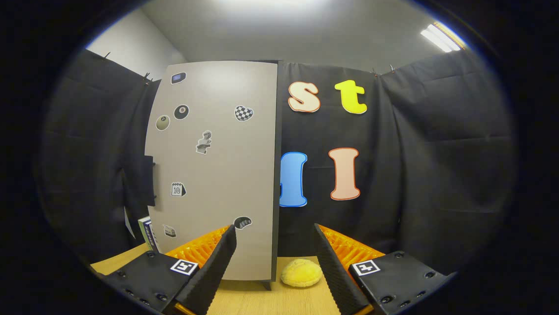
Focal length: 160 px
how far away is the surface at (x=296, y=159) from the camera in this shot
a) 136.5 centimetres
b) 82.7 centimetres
b
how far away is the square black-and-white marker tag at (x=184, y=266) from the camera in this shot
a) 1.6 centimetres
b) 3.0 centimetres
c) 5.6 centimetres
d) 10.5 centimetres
c
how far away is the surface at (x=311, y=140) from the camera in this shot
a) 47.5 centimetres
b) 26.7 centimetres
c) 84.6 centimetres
c
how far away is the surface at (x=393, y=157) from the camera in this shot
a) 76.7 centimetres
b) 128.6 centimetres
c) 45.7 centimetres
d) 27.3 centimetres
a
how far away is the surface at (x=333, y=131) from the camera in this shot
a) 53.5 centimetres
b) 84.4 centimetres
b
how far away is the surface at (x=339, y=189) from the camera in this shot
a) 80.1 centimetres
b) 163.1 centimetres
a
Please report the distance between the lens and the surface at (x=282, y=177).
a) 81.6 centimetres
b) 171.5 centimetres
a
